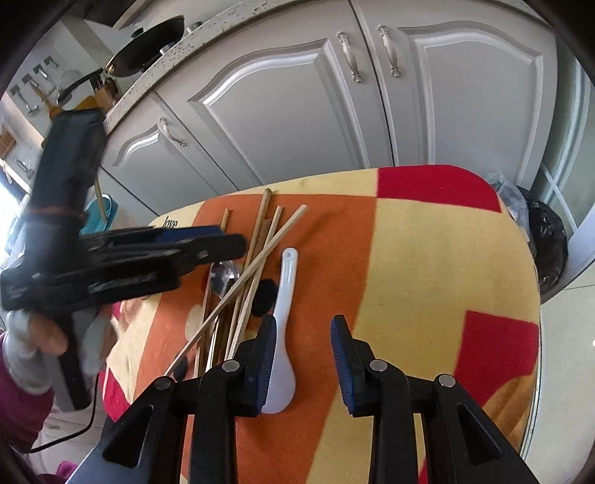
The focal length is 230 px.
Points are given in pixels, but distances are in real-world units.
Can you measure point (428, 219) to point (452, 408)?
16.6 cm.
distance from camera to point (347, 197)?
22.3 cm.
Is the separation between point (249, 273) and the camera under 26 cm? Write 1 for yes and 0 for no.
1
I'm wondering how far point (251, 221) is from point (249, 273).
8.0 cm.
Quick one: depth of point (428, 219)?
17.7 cm.
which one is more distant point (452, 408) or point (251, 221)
Point (251, 221).
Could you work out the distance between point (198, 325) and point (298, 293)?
12.0 cm.
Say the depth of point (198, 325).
22.5 cm.
